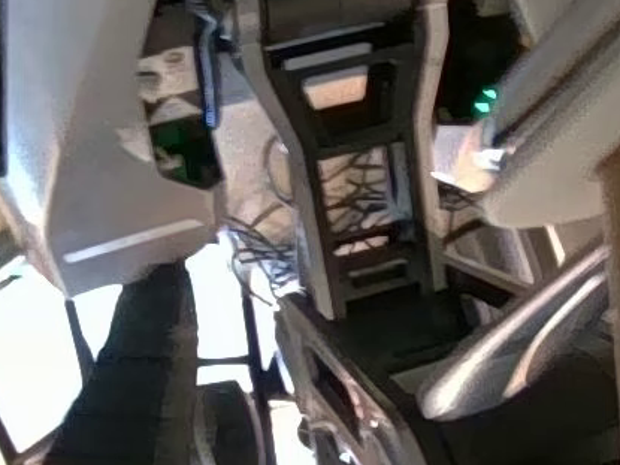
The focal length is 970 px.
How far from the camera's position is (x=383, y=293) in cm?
82.8

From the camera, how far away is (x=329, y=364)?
0.687m

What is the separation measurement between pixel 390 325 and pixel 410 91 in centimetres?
18.2

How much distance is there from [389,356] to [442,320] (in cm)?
12.5

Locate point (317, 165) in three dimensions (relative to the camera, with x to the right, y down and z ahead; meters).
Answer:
(0.004, -0.051, 0.772)

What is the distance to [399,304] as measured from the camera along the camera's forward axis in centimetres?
81.0

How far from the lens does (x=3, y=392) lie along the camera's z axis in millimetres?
1742

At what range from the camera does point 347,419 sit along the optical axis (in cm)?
63.1

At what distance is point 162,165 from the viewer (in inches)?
31.24

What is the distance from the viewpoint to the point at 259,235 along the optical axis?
59.55 inches

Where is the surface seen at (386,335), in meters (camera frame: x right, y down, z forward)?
(0.056, 0.079, 0.732)

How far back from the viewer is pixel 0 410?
174.9 cm

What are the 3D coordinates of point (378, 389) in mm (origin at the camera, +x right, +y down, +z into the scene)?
(40, 94, 571)

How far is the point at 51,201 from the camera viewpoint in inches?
30.64
